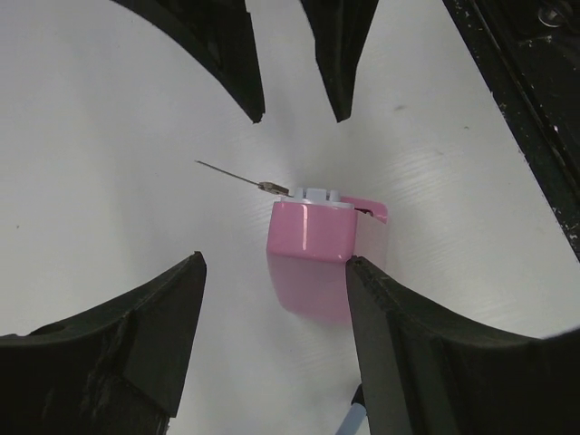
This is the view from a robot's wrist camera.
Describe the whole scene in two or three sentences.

The view looks down at a plain, pale grey surface with a pink, block-shaped object near the middle. Dark, pointed shapes reach in from the top, and two dark gripper fingers come in from the bottom. Part of a black object is visible in the upper right corner, and a bluish-grey stick-like item pokes in at the bottom edge.

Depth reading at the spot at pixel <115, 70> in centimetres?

43.2 cm

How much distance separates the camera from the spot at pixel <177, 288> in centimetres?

11.3 cm

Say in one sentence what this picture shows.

A small pink box-like object with a thin rod sticking out near its top sits on a pale surface, with dark gripper fingers around it.

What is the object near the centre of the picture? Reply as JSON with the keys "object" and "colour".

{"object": "small box-like object with a thin rod near its top", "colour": "pink"}

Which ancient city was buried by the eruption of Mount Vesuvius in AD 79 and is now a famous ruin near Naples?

It was Pompeii.

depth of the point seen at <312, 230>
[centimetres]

15.4 cm

